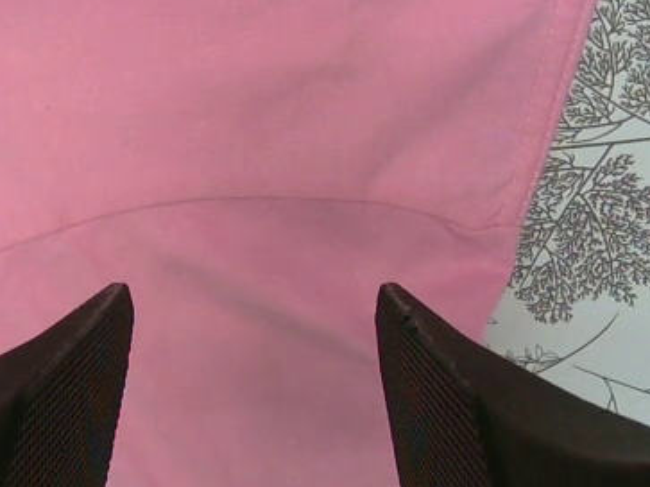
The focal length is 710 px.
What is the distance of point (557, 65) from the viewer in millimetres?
210

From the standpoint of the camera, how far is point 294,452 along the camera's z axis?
0.842ft

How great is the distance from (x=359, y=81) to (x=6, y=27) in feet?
0.386

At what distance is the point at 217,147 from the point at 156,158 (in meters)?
0.021

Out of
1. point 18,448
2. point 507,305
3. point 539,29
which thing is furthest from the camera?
point 507,305

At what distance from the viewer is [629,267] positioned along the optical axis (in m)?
0.229

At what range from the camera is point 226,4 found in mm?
214

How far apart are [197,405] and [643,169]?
0.167 meters

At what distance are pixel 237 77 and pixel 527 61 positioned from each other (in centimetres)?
8.8

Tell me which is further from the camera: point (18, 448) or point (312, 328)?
point (312, 328)

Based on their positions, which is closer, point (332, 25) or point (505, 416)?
point (505, 416)

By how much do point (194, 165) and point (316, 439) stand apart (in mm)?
106

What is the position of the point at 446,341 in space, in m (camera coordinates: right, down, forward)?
(0.018, 0.015, 0.111)

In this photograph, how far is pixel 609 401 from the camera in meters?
0.243

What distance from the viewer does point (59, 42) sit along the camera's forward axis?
0.221m

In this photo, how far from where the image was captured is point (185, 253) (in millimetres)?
238

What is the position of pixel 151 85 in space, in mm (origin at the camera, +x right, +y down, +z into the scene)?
(-57, -52, 222)

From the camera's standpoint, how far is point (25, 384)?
0.290ft

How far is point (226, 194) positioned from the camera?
231 mm

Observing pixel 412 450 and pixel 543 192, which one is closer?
pixel 412 450

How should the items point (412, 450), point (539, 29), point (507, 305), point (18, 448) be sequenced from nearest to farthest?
point (18, 448), point (412, 450), point (539, 29), point (507, 305)

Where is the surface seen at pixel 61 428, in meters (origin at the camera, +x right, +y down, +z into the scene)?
(-0.036, 0.026, 0.095)

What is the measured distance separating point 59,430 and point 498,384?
5.9cm
